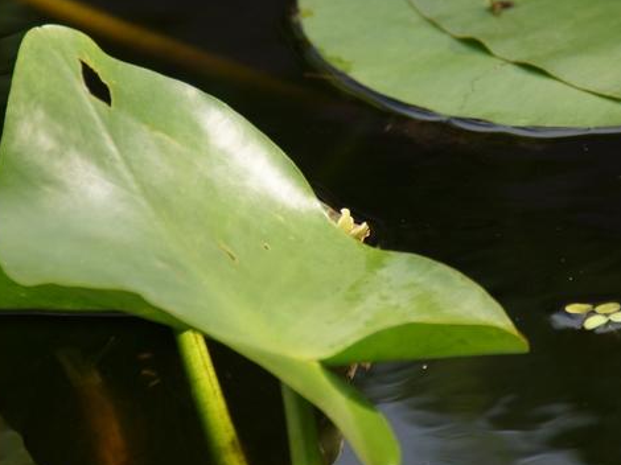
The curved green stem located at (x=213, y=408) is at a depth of 29.4 inches.
